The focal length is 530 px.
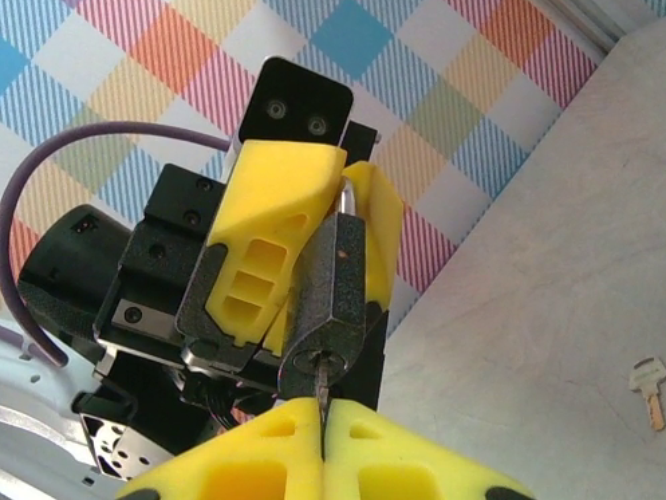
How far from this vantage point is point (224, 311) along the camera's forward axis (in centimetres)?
15.0

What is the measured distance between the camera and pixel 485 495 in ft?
0.207

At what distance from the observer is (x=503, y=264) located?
1.913 ft

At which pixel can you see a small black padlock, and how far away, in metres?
(339, 292), 0.102 metres

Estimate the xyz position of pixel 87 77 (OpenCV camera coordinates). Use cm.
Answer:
(-32.7, -23.0, 67.8)

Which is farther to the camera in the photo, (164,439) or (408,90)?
(408,90)

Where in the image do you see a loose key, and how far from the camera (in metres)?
[650,382], 0.321 metres

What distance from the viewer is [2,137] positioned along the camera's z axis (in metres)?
0.665

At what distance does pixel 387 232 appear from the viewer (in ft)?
0.457

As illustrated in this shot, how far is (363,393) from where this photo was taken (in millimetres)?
185

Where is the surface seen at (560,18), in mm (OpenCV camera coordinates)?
(336, -343, 775)

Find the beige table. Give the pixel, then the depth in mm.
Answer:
[587,313], 413 mm

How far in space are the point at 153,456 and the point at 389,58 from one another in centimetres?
62.7

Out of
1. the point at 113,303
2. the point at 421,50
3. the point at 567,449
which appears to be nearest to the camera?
the point at 113,303

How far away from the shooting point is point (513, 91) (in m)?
0.776

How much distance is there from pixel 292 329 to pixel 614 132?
0.576 meters

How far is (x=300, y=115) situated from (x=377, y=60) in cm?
56.8

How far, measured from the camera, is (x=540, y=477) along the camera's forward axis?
34.3 cm

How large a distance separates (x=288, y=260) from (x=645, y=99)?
57.0cm

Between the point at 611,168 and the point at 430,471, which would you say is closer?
the point at 430,471
